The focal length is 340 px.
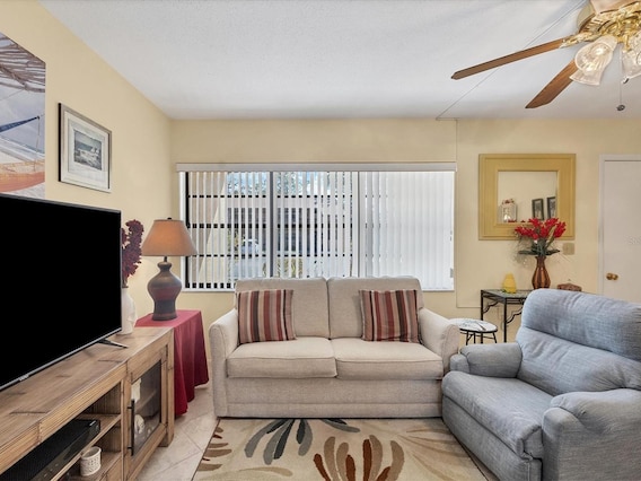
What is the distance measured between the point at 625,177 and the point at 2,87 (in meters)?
5.09

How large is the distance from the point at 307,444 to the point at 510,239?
2.87 m

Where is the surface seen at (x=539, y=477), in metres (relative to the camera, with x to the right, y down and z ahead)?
(1.00, 1.08, 1.61)

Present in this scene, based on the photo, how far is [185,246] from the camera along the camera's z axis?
104 inches

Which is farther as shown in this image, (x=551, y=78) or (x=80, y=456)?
(x=551, y=78)

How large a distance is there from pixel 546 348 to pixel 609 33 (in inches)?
66.6

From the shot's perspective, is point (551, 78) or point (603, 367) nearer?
point (603, 367)

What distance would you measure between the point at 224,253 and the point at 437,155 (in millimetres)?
2481

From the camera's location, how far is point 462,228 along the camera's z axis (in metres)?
3.68

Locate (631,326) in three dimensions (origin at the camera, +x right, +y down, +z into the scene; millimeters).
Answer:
(1530, 426, 1759)

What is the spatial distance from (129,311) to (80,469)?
786 mm

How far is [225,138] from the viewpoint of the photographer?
3598 mm

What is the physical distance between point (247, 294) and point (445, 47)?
2288 mm

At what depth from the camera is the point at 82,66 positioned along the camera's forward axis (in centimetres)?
215

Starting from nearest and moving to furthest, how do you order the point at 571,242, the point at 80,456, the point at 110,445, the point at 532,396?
the point at 80,456, the point at 110,445, the point at 532,396, the point at 571,242

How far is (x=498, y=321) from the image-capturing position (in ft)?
12.2

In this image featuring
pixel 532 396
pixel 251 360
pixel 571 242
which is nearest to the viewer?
pixel 532 396

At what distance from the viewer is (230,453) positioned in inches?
80.0

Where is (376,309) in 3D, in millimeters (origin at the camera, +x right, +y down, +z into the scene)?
(452, 567, 2829)

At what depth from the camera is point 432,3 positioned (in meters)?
1.86

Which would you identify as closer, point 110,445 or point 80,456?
point 80,456

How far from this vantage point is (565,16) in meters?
1.98

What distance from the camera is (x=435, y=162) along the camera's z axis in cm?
364
